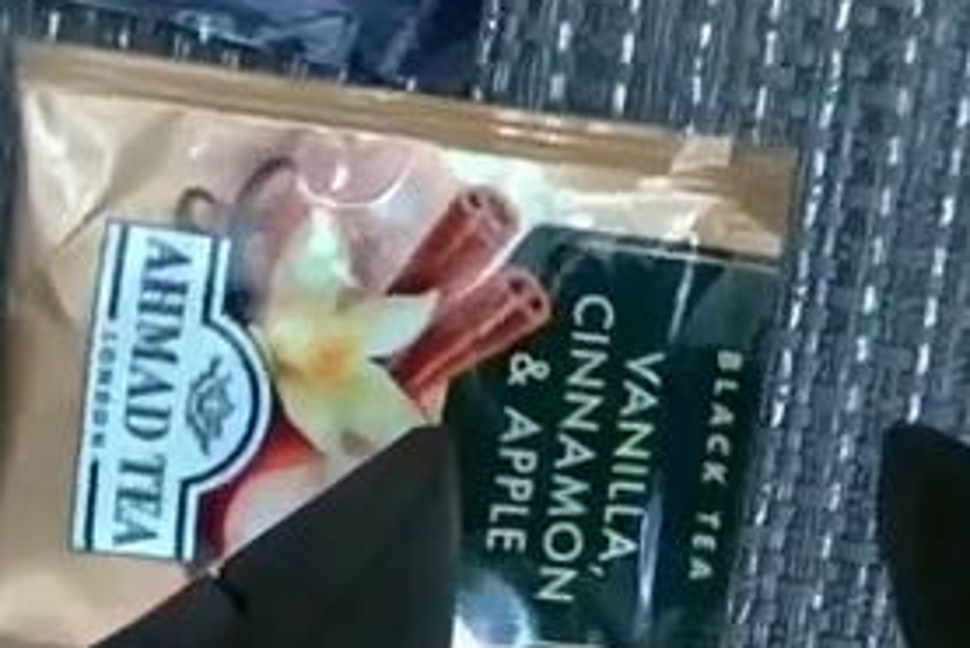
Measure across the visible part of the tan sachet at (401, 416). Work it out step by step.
Actual span ≈ 7.7 cm
Endpoints: (6, 369), (750, 458)
Apparent span = √((750 - 6)² + (458 - 369)²) = 749 px
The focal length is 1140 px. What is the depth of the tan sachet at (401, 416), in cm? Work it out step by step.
Distance = focal length · actual span / apparent span = 1140 · 7.7 / 749 = 11.7 cm
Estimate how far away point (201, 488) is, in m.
0.115
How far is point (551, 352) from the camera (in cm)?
11.6
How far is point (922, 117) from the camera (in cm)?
12.3
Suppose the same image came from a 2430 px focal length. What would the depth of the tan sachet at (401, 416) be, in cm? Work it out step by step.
Distance = focal length · actual span / apparent span = 2430 · 7.7 / 749 = 25.0 cm
